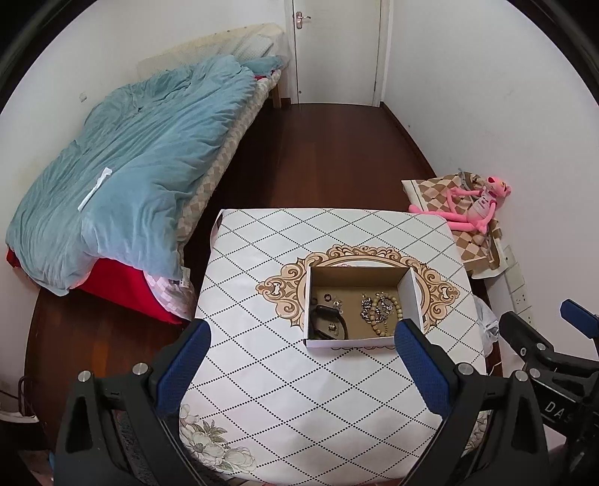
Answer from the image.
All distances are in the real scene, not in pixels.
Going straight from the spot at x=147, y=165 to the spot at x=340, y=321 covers 54.9 centimetres.
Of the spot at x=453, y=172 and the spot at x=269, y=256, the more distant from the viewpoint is the spot at x=453, y=172.
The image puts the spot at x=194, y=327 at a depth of 9.9 centimetres.
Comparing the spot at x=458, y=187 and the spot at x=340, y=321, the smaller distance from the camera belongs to the spot at x=340, y=321.
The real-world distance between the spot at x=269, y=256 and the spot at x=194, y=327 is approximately 36.7 centimetres.
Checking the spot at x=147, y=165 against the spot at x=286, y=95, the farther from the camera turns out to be the spot at x=286, y=95.
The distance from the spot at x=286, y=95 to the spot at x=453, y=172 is 180.0 centimetres.
